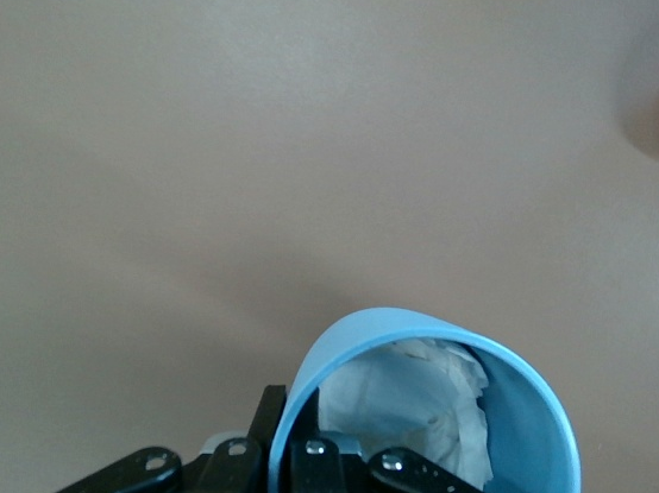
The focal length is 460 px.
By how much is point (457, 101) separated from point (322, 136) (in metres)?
0.12

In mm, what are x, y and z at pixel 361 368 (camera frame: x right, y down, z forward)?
(11, 44, 165)

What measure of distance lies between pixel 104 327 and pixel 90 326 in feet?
0.04

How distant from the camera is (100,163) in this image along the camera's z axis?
1.279 ft

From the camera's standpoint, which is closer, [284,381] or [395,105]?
[395,105]

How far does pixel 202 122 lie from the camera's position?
387mm

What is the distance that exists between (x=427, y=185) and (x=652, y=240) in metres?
0.21

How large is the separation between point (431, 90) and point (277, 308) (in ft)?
0.77

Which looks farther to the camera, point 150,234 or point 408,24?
point 150,234

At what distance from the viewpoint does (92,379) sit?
1.404 ft

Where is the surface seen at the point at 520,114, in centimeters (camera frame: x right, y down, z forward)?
(16.4, -11.4, 39.7)

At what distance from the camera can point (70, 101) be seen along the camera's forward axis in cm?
37.9

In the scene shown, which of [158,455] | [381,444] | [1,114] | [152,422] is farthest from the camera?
[152,422]

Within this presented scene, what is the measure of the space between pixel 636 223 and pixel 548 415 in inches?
14.46

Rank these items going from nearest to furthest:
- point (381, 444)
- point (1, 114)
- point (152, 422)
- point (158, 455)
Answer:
point (158, 455) → point (381, 444) → point (1, 114) → point (152, 422)

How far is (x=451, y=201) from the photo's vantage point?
40.9 centimetres

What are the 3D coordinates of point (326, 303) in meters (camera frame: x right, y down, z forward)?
(-0.003, 0.052, 0.423)

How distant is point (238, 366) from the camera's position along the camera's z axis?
0.43m

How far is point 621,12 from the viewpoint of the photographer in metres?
0.39

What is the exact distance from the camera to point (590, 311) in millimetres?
434

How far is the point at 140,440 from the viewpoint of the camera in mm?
442

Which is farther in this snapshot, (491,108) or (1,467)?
(1,467)

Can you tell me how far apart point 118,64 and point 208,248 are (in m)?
0.17
